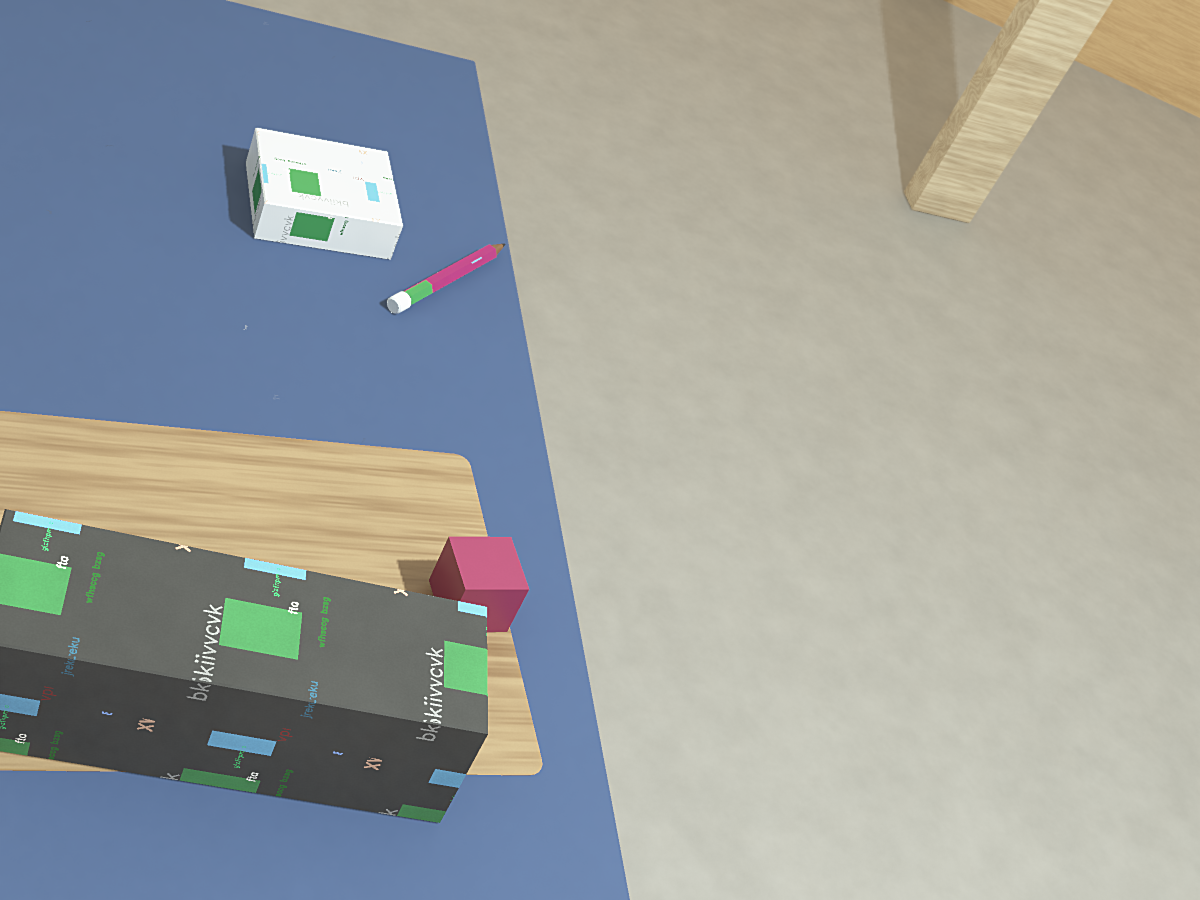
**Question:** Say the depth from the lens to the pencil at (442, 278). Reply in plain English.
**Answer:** Roughly 99 cm.

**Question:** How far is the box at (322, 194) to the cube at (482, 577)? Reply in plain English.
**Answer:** ~30 cm

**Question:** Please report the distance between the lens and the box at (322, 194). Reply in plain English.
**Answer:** The depth is 97 cm.

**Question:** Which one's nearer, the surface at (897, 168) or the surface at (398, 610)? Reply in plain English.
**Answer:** The nearer one is the surface at (398, 610).

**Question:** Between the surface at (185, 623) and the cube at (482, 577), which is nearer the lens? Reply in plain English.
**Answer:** The surface at (185, 623) is closest.

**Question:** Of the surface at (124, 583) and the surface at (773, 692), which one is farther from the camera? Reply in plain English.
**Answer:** Probably the surface at (773, 692).

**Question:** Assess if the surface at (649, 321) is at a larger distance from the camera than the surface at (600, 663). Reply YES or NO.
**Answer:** YES

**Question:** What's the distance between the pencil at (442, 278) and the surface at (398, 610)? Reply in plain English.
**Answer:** Looks like 32 cm.

